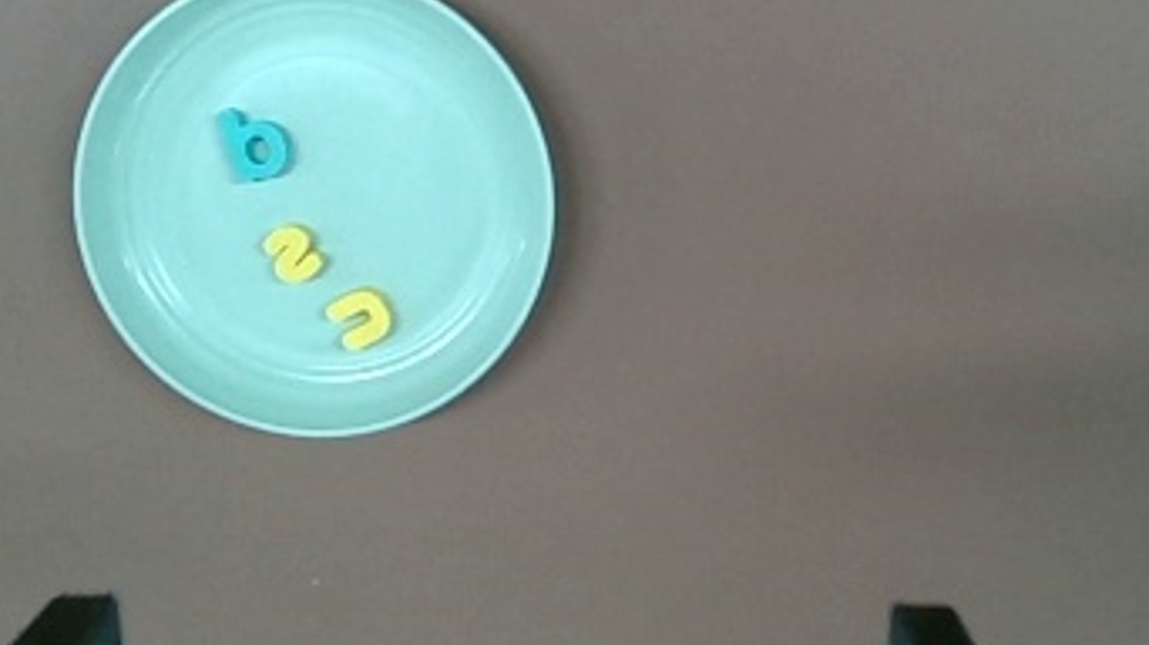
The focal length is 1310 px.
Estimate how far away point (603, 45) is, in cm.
55.1
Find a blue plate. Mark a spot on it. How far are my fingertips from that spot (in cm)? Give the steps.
Where the fingertips would meet: pixel (517, 632), depth ≈ 16.4 cm
Blue plate: pixel (418, 196), depth ≈ 55.4 cm
Forward = object depth - fingertip depth = 55.4 - 16.4 = 39.0 cm
Right of the fingertips ≈ -6.8 cm
Down from the fingertips ≈ -4.4 cm
Distance = √(forward² + right² + down²) = √(39.0² + (-6.8)² + (-4.4)²) = 39.8 cm
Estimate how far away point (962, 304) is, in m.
0.57
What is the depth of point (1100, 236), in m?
0.56
